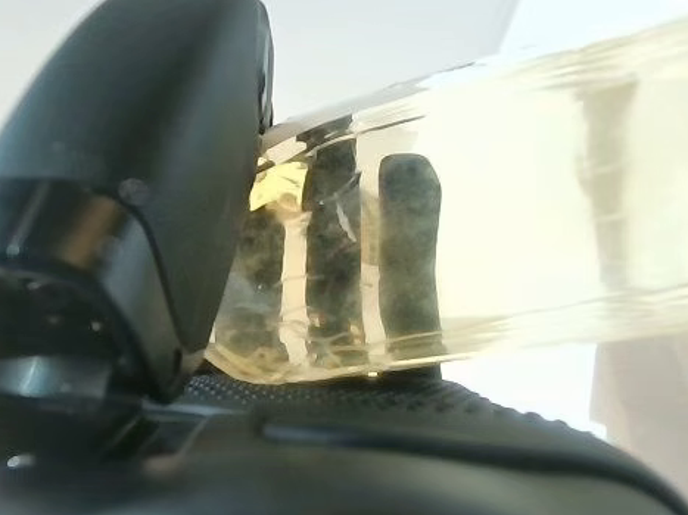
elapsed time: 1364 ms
Query: Estimate how far from the lens the surface at 557,189 is. In cm, please. Tell me briefly.
Result: 8.6 centimeters from the camera.
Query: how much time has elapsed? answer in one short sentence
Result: the elapsed time is 1364 ms.
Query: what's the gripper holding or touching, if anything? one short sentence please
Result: it's touching a see-through, yellowish object that looks like a bottle or container.
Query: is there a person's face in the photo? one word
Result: no
Query: Let me know the depth of the surface at 40,367. In cm, please. Tell me briefly.
Result: Its depth is about 5.1 centimeters.
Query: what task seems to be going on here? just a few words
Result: grasping a clear container
Query: Give me the depth of the bottle @ 550,184. In cm, please. Tell me briefly.
Result: Its depth is about 8.6 centimeters.
Query: distance between the surface at 613,181 and the bottle @ 550,184 in cm? Tell me briefly.
Result: It's about 1.0 centimeters.
